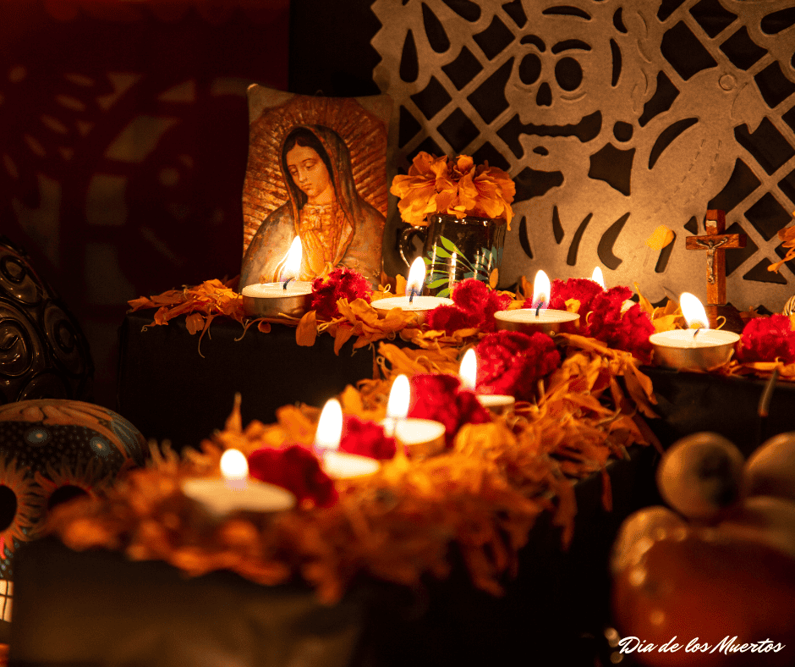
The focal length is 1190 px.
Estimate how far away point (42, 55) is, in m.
0.825
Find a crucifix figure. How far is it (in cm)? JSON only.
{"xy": [715, 257], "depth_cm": 62.8}
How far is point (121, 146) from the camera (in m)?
0.840
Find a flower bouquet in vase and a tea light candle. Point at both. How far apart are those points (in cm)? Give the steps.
Flower bouquet in vase: at (454, 217), depth ≈ 67.8 cm
Tea light candle: at (237, 489), depth ≈ 39.8 cm
Difference across the image ≈ 14.7 cm
Depth difference = 67.8 - 39.8 = 28.0 cm
Total distance = √(difference across the image² + depth difference²) = √(14.7² + 28.0²) = 31.6 cm
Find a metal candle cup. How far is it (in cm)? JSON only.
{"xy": [693, 348], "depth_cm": 52.8}
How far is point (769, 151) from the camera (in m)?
0.676
